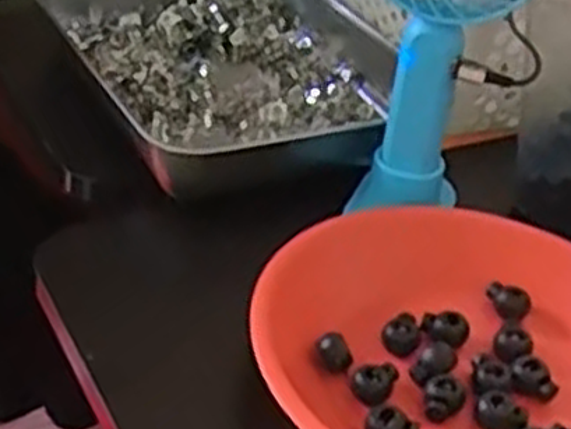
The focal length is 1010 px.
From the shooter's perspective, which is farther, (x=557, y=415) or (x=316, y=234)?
(x=316, y=234)

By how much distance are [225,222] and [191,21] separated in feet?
0.686

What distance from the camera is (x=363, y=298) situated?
49.3 centimetres

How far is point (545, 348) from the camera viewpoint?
1.581 feet

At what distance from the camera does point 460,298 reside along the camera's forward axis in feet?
1.652

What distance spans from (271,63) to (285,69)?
14 mm

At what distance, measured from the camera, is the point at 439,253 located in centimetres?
51.6

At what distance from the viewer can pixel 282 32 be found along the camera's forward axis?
28.47 inches

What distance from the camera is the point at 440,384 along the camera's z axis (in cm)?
44.7

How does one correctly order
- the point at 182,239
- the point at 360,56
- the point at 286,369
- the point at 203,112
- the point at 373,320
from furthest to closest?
the point at 360,56, the point at 203,112, the point at 182,239, the point at 373,320, the point at 286,369

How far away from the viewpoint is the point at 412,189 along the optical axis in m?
0.559

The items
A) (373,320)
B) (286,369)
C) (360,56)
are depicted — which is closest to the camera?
(286,369)

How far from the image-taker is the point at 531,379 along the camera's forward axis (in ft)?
1.498

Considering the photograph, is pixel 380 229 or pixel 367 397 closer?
pixel 367 397

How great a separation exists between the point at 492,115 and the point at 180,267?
0.717ft

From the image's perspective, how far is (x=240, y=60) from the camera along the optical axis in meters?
0.703

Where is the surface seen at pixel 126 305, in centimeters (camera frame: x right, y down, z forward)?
(-9.0, 5.1, 56.5)

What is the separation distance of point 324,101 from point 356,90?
0.026 meters

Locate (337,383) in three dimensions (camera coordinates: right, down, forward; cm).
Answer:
(2.3, 7.5, 45.4)

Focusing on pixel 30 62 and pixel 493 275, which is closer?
pixel 493 275

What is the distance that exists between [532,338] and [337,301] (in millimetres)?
93

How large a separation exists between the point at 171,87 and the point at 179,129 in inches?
1.60

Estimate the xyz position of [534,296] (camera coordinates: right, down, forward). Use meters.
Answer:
(0.123, 0.041, 0.505)
